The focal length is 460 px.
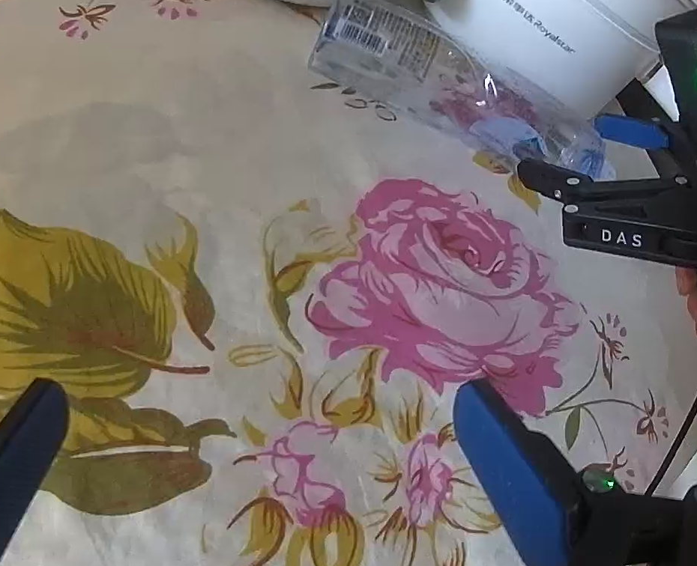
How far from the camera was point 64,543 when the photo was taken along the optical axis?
132 millimetres

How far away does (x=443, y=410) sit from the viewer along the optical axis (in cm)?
21.5

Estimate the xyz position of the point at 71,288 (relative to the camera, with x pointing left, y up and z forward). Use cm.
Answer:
(11.7, -0.4, 17.1)

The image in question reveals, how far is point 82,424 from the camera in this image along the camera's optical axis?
153mm

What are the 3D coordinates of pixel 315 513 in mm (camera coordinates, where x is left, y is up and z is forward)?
(10, -97, 176)

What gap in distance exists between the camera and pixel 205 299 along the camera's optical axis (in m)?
0.193

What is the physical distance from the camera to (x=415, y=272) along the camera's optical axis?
23.9 cm

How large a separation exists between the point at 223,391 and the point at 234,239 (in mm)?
71

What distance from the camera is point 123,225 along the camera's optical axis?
0.624 ft

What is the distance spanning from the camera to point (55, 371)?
0.156 meters

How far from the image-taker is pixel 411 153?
0.893 feet

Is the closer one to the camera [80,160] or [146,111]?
[80,160]

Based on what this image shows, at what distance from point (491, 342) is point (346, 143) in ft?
0.450

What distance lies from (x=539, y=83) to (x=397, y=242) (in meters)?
0.198

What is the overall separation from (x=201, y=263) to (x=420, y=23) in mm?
180

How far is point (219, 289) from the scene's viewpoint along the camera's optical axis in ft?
0.648

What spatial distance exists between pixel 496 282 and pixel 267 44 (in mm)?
206

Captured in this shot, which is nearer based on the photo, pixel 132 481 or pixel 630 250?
pixel 132 481

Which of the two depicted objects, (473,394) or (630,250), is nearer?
(473,394)

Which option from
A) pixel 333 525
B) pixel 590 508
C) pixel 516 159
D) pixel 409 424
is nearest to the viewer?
pixel 590 508

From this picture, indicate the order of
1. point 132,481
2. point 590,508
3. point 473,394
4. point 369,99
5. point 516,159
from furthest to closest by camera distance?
point 516,159, point 369,99, point 132,481, point 473,394, point 590,508

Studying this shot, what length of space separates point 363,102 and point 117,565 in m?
0.280

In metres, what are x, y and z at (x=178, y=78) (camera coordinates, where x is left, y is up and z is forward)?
(0.094, 0.118, 0.233)
